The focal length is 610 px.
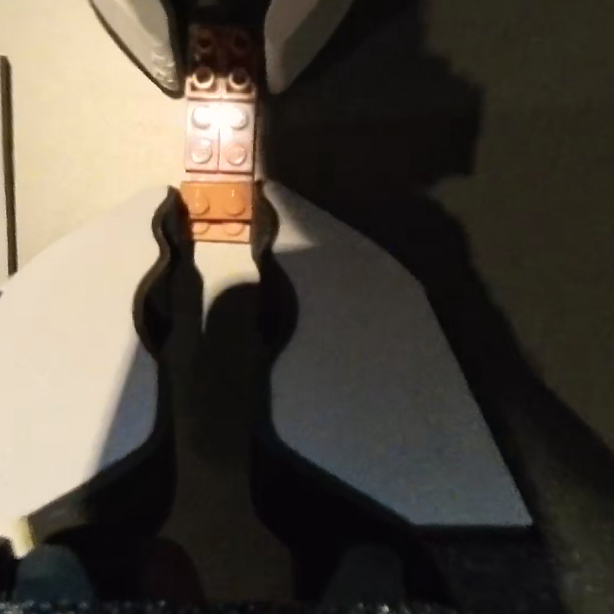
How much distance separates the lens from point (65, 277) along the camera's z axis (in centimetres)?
9.2

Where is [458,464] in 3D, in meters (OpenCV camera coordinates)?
(0.016, 0.017, 0.074)

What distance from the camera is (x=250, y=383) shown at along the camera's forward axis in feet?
0.488

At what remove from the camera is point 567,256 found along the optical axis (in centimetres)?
15.4

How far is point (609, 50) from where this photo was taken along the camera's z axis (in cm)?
14.9

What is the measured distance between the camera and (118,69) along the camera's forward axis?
0.443 feet

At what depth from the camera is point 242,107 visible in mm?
133

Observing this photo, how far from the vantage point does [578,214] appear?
0.153 metres

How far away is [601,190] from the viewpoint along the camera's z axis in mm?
153

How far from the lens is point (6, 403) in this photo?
72 mm
